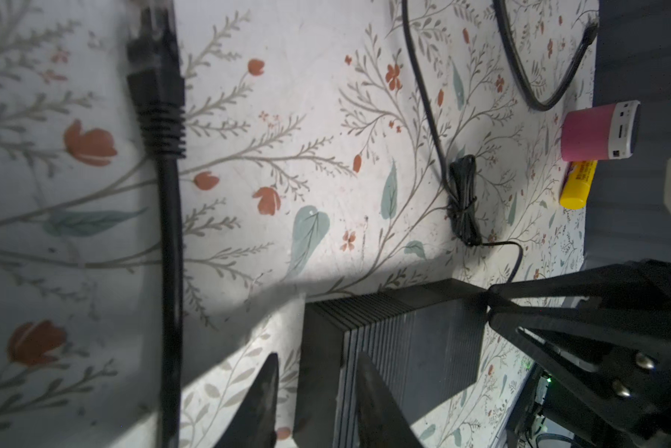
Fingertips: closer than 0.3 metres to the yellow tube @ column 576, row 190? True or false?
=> False
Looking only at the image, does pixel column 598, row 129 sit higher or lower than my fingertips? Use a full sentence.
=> In the image, pixel column 598, row 129 appears higher than the fingertips.
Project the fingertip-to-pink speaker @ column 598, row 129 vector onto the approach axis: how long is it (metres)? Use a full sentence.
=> The fingertips would draw even with the pink speaker @ column 598, row 129 after a forward move of 0.248 metres.
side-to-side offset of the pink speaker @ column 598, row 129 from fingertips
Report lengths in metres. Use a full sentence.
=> Measured left/right from the fingertips, the pink speaker @ column 598, row 129 sits 0.339 metres right.
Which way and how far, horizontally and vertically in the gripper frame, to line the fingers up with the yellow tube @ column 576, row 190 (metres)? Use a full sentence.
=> The alignment correction needed for the yellow tube @ column 576, row 190 in the gripper frame is 0.354 metres right and 0.026 metres down.
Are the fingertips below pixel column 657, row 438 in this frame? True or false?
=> False.
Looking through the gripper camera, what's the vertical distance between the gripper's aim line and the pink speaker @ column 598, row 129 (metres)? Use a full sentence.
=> In tool coordinates, the vertical delta from the gripper's pointing axis to the pink speaker @ column 598, row 129 is 0.048 metres up.
